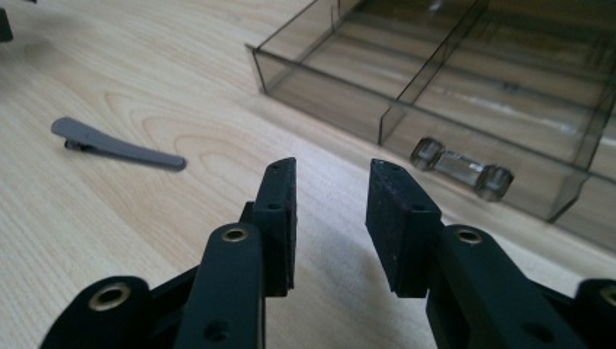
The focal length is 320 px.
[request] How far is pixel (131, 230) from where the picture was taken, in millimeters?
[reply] Pixel (131, 230) lies at roughly 137 millimeters from the camera.
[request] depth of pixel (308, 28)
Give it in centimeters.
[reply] The z-distance from the camera to pixel (308, 28) is 19.1 centimeters.
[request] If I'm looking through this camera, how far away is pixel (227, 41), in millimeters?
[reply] Pixel (227, 41) has a depth from the camera of 222 millimeters.
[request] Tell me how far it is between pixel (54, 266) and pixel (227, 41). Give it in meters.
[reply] The Euclidean distance from pixel (54, 266) to pixel (227, 41) measures 0.168 meters.
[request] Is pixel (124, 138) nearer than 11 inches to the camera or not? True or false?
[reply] true
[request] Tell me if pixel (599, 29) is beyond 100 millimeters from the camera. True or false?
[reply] true
